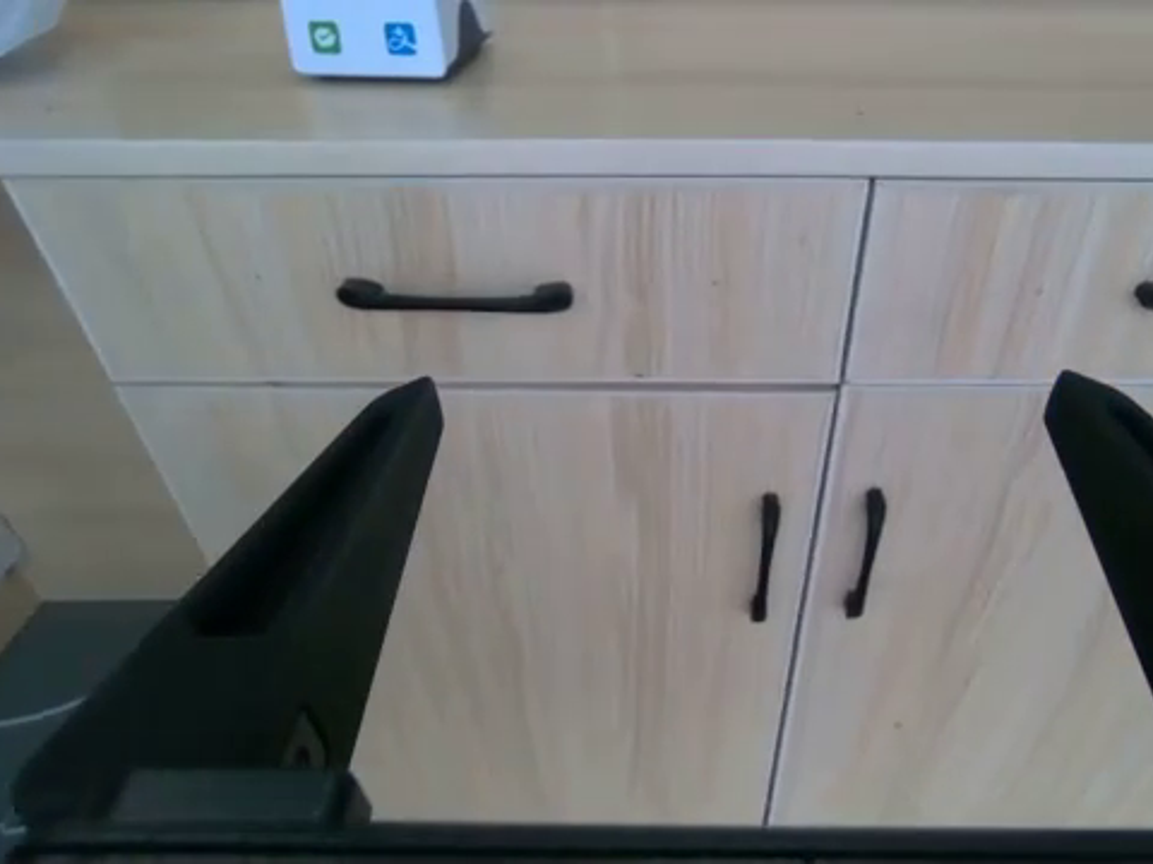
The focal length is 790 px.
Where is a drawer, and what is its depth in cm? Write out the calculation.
Position in the image: (202, 265)
Edge pixels: (61, 280), (849, 280)
Apparent span = 849 − 61 = 788 px
Actual span ≈ 43.2 cm
Distance from the camera = focal length × actual span ÷ apparent span = 790 × 43.2 ÷ 788 = 43.3 cm
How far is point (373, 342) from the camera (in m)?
0.45
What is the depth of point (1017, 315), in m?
0.46
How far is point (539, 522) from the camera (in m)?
0.56
